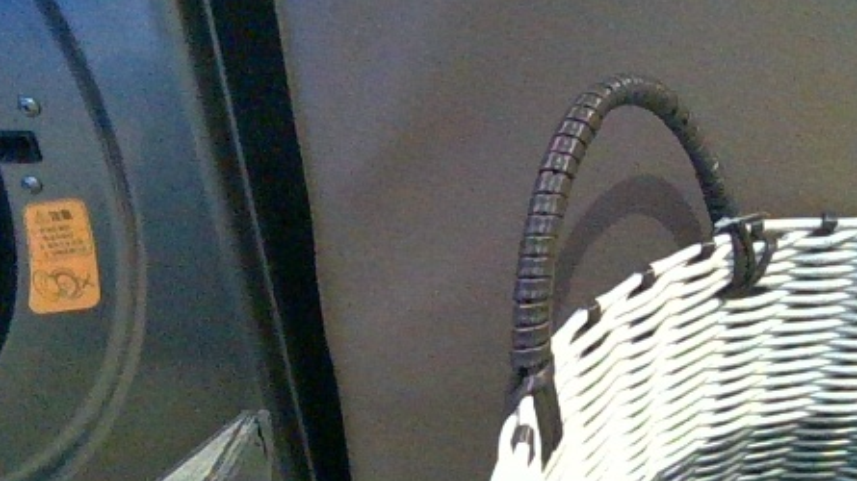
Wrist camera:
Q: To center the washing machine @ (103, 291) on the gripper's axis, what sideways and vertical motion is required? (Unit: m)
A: 0.204 to the left; 0.133 down
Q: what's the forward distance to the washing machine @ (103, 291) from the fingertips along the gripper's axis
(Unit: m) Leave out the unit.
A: 0.237
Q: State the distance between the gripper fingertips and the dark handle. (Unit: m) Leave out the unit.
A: 0.185
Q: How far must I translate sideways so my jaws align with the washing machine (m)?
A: 0.204 to the left
